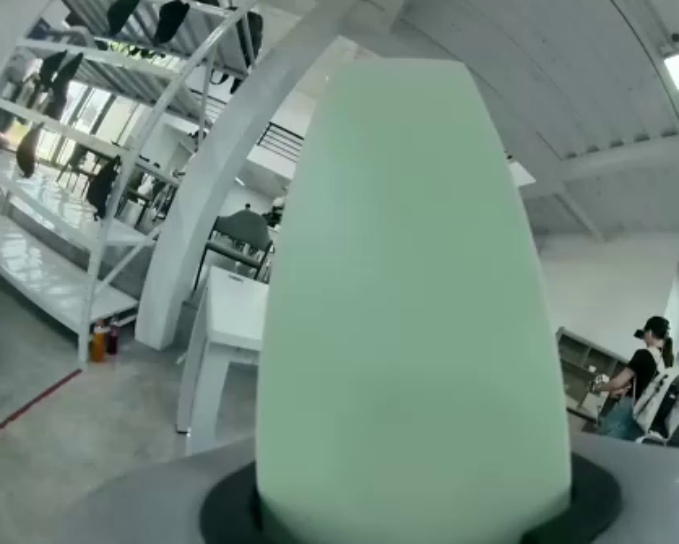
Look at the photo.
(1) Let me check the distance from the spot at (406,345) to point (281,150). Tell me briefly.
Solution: ~7.81 meters
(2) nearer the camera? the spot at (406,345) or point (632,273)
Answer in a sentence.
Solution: It's the spot at (406,345).
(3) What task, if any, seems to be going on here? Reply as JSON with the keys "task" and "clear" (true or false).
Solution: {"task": "no definite task is visible; a person at the right is holding something in front of a shelving unit", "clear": false}
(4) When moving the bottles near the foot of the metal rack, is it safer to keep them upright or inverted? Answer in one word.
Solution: Upright
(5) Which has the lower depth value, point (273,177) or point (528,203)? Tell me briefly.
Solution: Closer: point (528,203)
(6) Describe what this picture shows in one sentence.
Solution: A smooth pale green tapered object fills the middle of a wide-angle view of a bright indoor space, with a white metal rack and a white table on the left and a person in a dark cap on the right.
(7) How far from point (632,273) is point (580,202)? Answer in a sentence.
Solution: It's about 1.01 meters.
